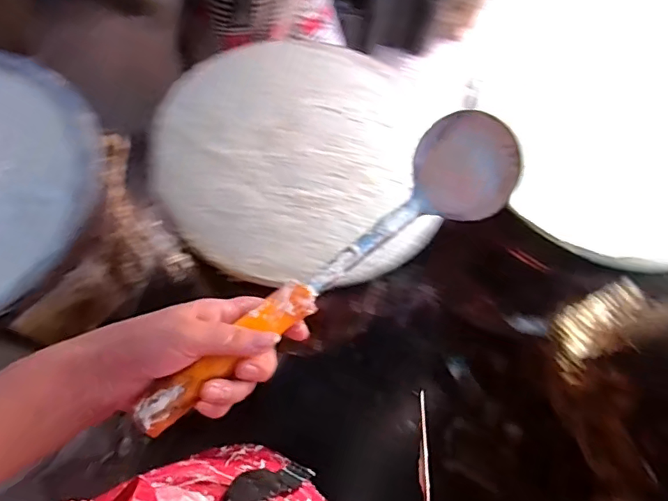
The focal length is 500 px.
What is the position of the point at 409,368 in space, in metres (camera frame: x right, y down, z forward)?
(0.217, 0.339, 1.433)

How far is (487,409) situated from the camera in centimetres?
136.7

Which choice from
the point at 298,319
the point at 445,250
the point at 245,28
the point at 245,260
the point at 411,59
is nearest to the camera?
the point at 298,319

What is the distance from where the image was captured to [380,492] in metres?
1.363

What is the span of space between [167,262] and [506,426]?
3.376 ft

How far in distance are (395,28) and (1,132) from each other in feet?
4.512

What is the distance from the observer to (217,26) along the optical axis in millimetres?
1049

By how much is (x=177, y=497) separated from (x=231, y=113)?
48.1 centimetres

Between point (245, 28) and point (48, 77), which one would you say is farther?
point (245, 28)

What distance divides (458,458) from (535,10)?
5.222 feet

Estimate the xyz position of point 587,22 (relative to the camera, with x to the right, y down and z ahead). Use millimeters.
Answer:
(819, -736, 1614)

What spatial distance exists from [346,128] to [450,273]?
1.363 ft

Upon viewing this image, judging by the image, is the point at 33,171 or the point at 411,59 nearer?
the point at 33,171

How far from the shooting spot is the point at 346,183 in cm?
63.3

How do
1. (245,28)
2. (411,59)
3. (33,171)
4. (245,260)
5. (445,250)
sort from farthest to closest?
(411,59)
(245,28)
(445,250)
(33,171)
(245,260)

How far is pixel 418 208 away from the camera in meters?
0.442

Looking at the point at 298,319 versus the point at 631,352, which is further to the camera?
the point at 631,352

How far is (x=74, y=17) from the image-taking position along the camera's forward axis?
2.073 m

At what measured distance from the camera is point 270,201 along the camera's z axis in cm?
62.1

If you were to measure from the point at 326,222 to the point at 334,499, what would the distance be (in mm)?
1063

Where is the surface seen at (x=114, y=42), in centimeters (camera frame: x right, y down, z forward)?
(-70.9, -67.1, 161.5)

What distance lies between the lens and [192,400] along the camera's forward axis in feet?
1.089

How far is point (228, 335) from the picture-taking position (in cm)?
33.4
